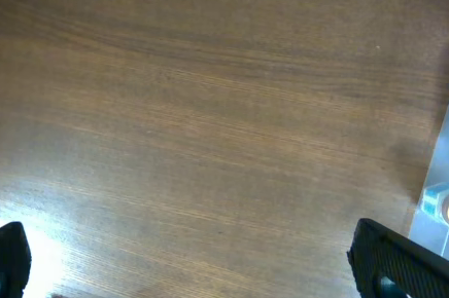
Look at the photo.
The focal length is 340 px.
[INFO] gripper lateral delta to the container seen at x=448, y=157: 26.7 cm to the right
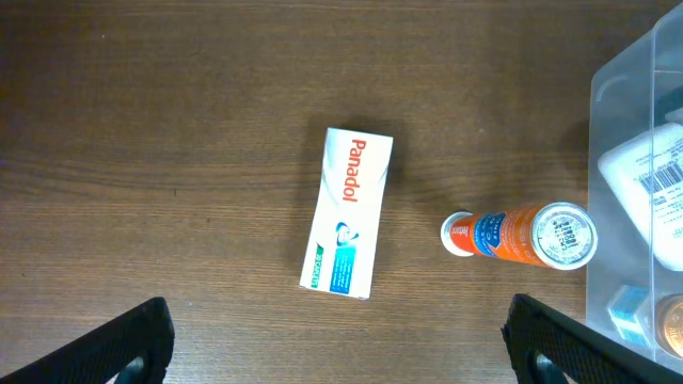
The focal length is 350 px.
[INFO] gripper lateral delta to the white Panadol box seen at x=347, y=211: 0.4 cm to the right
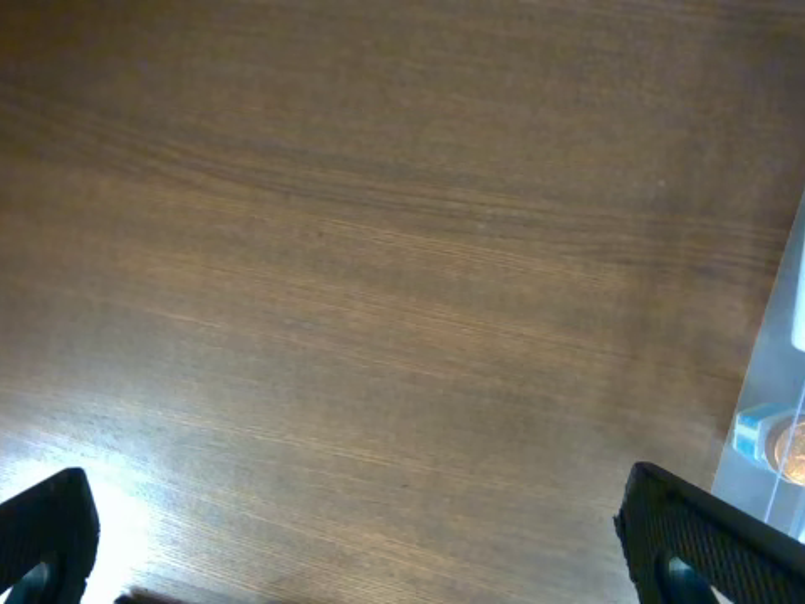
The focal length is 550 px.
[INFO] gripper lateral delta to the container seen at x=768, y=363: 26.7 cm to the right
